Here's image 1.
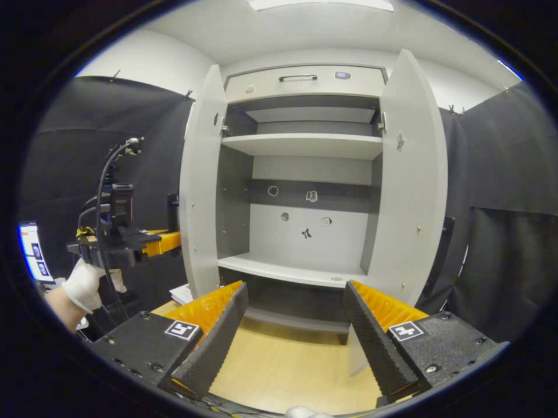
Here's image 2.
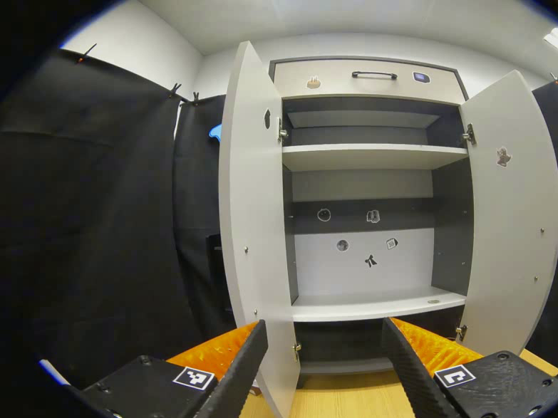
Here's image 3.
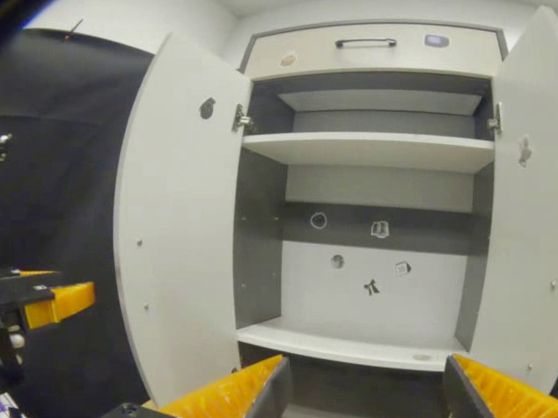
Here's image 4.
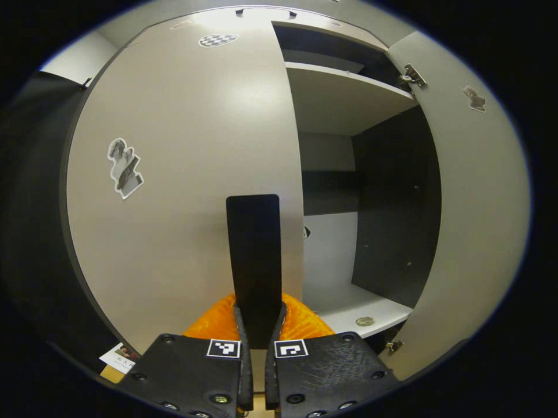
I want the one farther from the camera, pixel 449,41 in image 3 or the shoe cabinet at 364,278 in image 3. the shoe cabinet at 364,278 in image 3
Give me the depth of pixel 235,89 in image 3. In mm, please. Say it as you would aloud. five hundred forty-five millimetres
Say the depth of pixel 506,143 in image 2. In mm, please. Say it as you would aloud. two hundred twenty-nine millimetres
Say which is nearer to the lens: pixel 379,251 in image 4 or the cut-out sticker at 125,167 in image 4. the cut-out sticker at 125,167 in image 4
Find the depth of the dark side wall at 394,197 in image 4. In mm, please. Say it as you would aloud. three hundred fifteen millimetres
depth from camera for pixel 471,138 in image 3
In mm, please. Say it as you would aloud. six hundred thirty-five millimetres
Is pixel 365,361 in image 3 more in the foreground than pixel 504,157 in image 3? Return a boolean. false
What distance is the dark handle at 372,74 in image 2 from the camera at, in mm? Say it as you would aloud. four hundred one millimetres
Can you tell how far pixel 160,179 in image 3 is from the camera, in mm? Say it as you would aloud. four hundred thirteen millimetres
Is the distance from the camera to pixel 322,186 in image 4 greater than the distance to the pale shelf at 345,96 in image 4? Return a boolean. true
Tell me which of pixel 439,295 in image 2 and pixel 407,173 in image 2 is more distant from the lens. pixel 407,173 in image 2
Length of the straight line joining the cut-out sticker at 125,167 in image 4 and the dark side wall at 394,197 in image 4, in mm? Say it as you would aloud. four hundred fifteen millimetres
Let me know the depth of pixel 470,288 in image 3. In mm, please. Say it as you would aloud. five hundred fifty-four millimetres
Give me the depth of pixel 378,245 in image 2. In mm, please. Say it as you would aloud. six hundred fifty-nine millimetres
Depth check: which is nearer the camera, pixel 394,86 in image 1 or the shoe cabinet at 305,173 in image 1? pixel 394,86 in image 1
